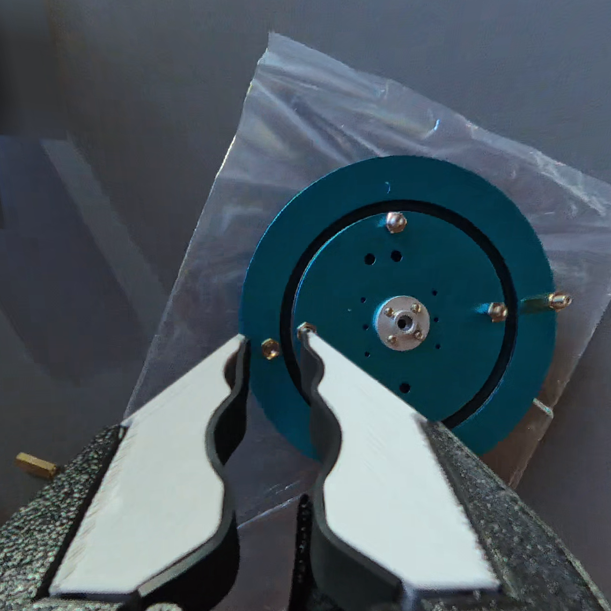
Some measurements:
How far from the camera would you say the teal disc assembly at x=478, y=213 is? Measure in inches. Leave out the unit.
6.6
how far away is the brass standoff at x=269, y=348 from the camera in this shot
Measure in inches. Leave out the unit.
6.0
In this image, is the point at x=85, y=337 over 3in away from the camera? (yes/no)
yes
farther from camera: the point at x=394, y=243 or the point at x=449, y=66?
point at x=449, y=66
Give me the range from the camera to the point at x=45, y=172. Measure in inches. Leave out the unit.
7.0
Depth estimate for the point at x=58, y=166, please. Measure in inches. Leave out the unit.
7.0
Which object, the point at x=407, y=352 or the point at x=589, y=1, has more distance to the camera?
point at x=589, y=1
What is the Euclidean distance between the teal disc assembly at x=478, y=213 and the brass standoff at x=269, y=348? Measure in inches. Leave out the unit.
3.5
